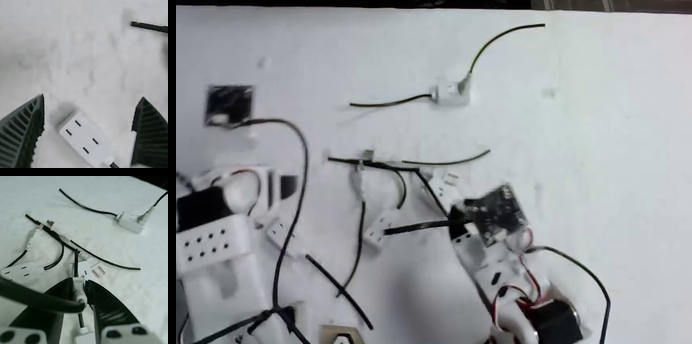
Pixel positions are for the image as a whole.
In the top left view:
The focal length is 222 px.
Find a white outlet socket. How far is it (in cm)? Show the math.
Pixel: (86, 140)
Edge pixels: (67, 119), (111, 163)
Size in pixels = sqrt((111 - 67)**2 + (163 - 119)**2) = 62 px
Physical size ~ 5.8 cm
Depth = focal length * physical size / size in pixels = 222 * 5.8 / 62 = 20.8 cm
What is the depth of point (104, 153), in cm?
21.1
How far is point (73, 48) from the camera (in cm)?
23.4
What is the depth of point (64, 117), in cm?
22.7
